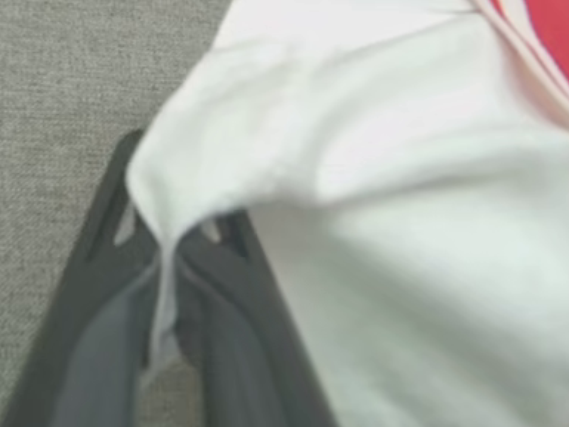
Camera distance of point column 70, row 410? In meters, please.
0.064
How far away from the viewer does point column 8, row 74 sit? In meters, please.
0.179
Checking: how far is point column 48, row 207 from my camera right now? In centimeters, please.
16.9
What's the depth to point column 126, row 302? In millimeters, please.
76
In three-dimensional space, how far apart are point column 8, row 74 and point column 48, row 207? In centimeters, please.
4.0
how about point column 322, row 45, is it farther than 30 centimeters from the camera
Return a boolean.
false
